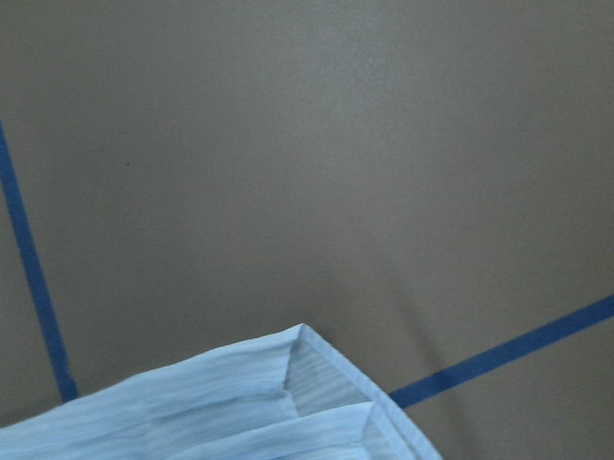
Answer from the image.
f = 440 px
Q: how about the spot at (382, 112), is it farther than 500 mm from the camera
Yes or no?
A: no
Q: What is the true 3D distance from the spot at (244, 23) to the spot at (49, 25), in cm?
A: around 13.6 cm
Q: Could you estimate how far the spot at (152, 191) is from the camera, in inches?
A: around 10.7 in
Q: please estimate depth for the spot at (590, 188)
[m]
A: around 0.247 m
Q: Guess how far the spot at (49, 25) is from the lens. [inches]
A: around 11.9 in
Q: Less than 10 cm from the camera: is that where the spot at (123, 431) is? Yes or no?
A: no
